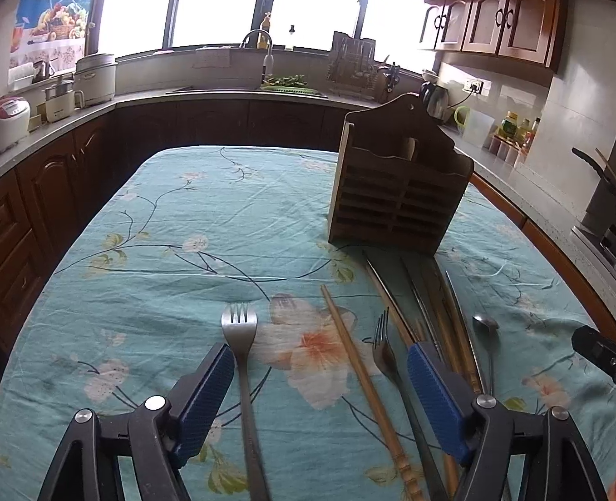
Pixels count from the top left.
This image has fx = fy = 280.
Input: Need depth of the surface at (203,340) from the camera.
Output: The surface at (203,340) is at a depth of 8.5in.
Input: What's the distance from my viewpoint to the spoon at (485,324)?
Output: Seen from the camera, the spoon at (485,324) lies at a depth of 10.4in.
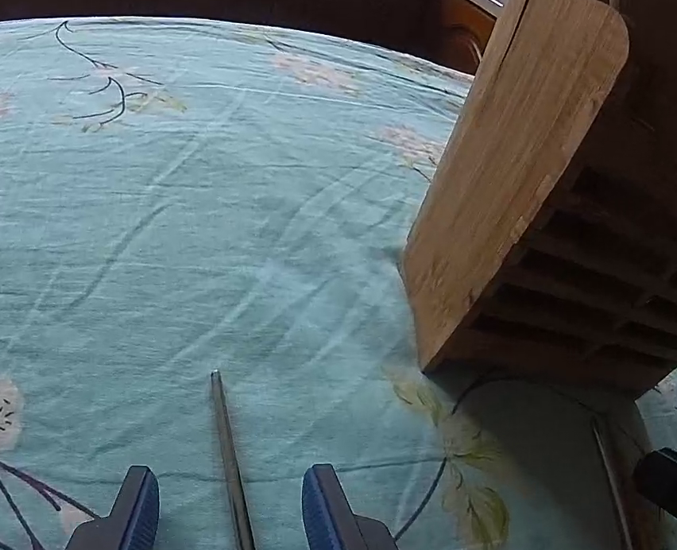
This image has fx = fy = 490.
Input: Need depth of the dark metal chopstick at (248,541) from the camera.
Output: The dark metal chopstick at (248,541) is at a depth of 4.9in.
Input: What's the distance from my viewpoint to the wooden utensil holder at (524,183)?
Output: Seen from the camera, the wooden utensil holder at (524,183) lies at a depth of 5.6in.
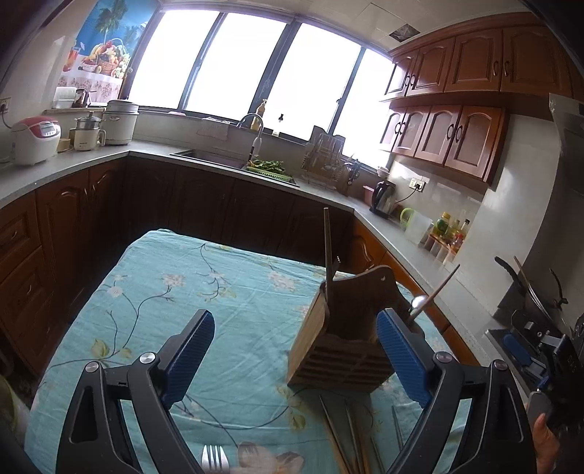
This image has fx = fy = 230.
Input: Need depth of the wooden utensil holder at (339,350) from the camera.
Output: The wooden utensil holder at (339,350) is at a depth of 8.9in.
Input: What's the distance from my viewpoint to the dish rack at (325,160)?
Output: Seen from the camera, the dish rack at (325,160) lies at a depth of 64.6in.
